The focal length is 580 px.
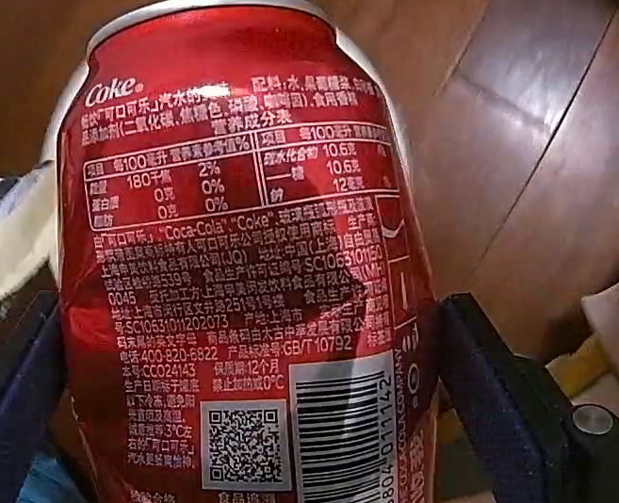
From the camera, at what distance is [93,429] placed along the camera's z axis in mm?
92

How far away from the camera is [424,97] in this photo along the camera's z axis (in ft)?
1.75

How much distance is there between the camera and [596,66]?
0.48 meters

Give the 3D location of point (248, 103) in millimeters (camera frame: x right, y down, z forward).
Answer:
(-9, -21, 82)

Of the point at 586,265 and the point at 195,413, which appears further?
the point at 586,265

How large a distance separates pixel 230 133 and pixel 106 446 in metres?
0.06

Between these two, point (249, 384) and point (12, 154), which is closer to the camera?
point (249, 384)

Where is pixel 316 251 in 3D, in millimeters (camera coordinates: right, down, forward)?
(1, 0, 84)

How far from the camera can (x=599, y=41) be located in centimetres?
47.8

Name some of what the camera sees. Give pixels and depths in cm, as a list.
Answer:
- red Coca-Cola can [240, 319]: 8.4 cm

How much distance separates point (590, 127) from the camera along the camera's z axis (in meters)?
0.49

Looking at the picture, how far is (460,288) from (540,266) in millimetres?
77

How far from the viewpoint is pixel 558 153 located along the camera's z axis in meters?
0.50

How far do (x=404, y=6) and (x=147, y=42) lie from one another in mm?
511

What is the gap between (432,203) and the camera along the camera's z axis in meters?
0.54

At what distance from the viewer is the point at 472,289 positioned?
0.53 metres

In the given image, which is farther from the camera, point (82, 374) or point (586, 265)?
point (586, 265)

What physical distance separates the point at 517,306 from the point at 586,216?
4.07 inches
